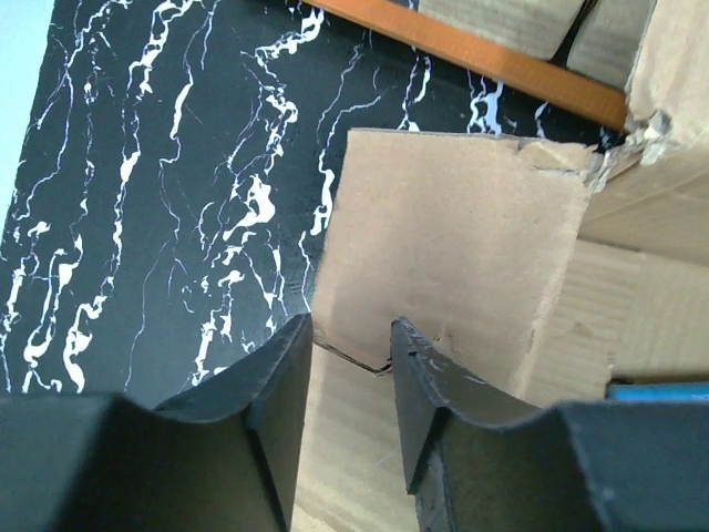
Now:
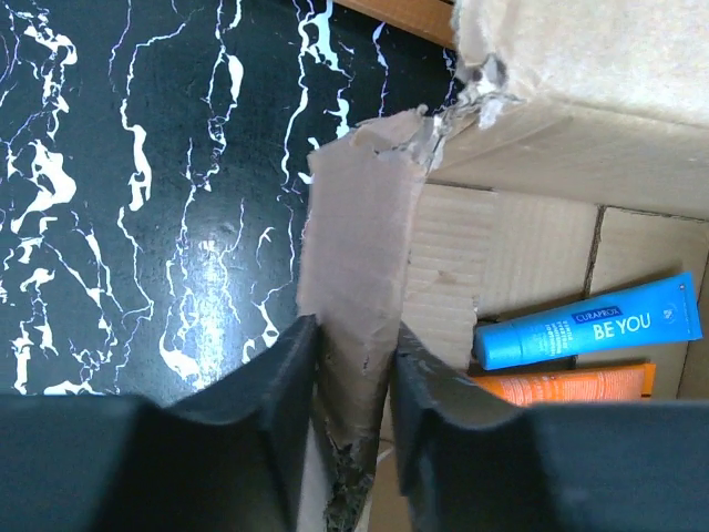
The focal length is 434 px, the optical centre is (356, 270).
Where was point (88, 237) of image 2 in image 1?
[274, 251]
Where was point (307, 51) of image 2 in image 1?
[475, 122]
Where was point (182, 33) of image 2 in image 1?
[376, 104]
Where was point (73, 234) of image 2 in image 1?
[264, 247]
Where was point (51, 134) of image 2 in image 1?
[266, 171]
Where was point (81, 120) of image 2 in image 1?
[290, 162]
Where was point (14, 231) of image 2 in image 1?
[225, 239]
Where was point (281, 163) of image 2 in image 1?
hidden
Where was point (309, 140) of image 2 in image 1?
hidden
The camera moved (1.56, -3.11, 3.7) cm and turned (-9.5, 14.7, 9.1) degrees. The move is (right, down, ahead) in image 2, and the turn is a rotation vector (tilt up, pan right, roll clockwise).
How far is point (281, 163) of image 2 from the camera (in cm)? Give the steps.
In image 1: hidden, so can't triangulate
Depth by eye ≈ 27.7 cm
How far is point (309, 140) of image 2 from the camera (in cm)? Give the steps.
In image 1: hidden, so can't triangulate
Depth by eye ≈ 27.7 cm
